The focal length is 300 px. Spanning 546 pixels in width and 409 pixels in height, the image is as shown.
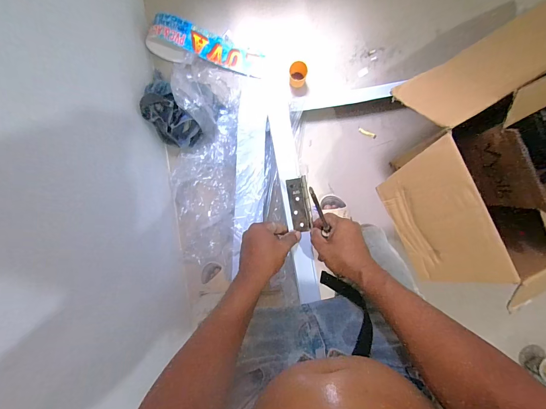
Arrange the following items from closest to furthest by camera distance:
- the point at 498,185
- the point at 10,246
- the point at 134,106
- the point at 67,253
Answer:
the point at 10,246
the point at 67,253
the point at 498,185
the point at 134,106

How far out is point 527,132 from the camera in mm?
894

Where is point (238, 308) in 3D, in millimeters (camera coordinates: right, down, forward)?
(-45, 136, 391)

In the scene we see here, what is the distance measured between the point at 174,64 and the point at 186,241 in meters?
0.614

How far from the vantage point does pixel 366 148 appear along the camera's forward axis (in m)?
1.091

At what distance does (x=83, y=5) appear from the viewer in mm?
681

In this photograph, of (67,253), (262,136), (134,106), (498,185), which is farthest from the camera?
(262,136)

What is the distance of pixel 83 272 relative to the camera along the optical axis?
1.922 ft

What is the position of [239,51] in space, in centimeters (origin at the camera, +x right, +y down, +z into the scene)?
(-11.8, -54.3, 105.5)

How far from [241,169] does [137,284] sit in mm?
479

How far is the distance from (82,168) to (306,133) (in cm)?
72.8

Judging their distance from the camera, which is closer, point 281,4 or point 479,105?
point 479,105

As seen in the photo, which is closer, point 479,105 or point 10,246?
point 10,246

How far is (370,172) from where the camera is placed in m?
1.098

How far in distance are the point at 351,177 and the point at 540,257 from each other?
1.883 feet

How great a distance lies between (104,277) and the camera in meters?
0.647

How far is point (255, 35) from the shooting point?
106.3 centimetres

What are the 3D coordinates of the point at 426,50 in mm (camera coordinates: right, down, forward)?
(543, -546, 1054)

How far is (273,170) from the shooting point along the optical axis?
3.431 ft

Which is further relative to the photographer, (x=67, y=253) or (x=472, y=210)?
(x=472, y=210)

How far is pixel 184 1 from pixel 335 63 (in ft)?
1.910

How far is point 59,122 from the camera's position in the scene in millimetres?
552

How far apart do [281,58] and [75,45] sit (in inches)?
25.61
